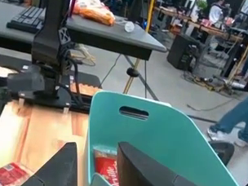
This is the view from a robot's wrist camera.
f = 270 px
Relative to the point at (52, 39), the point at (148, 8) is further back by 715 mm.
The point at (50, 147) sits 480 mm from the camera.
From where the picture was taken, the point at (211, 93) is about 4252 mm away.
